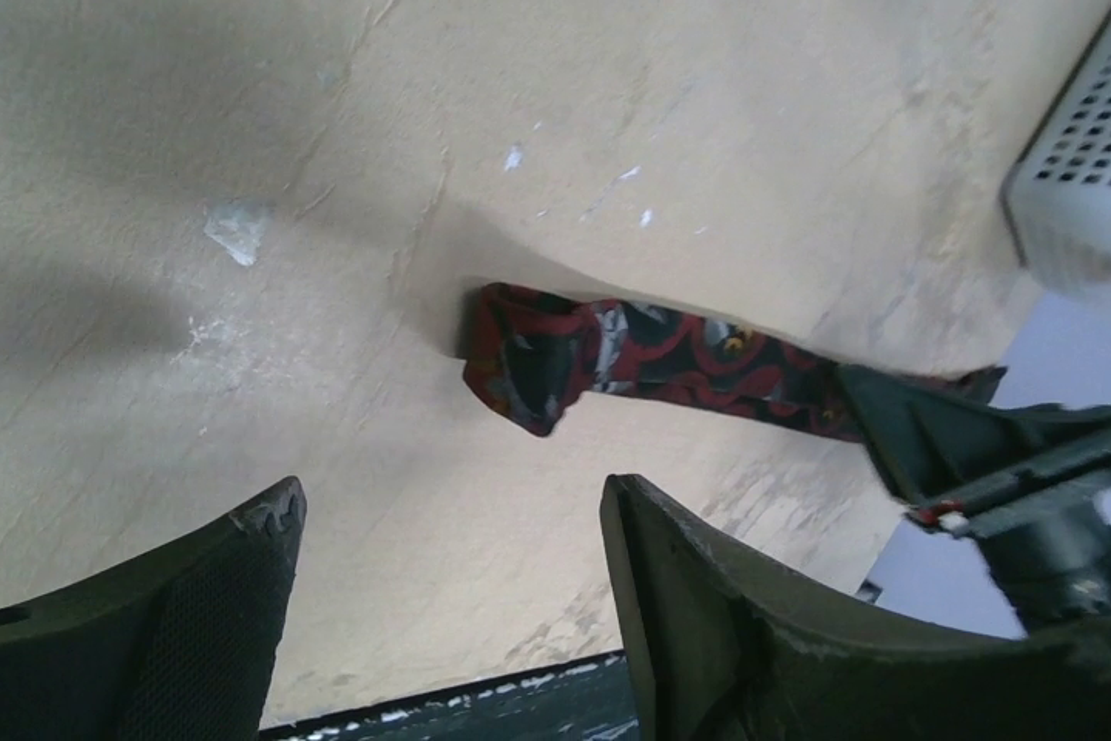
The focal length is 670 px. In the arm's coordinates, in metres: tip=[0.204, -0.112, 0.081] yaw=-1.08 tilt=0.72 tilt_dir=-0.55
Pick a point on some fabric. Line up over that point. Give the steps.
Fabric: pixel (556, 348)
Spot straight below the gripper: (331, 370)
Error right in the picture ≈ 0.048 m
Error up in the picture ≈ 0.012 m
Picture right, in the arm's axes = (cos(yaw), sin(yaw)) = (cos(-1.08), sin(-1.08)) = (0.471, -0.882)
Picture up, in the arm's axes = (-sin(yaw), cos(yaw)) = (0.882, 0.471)
Move = error right × picture right + error up × picture up = 0.048 × (0.471, -0.882) + 0.012 × (0.882, 0.471) = (0.033, -0.037) m
Target = tip + move = (0.204, -0.112) + (0.033, -0.037) = (0.237, -0.149) m
Length of the move = √(0.033² + (-0.037)²) = 0.050 m
Lined up before moving (within 0.02 m)? 0.050 ≥ 0.02, so no
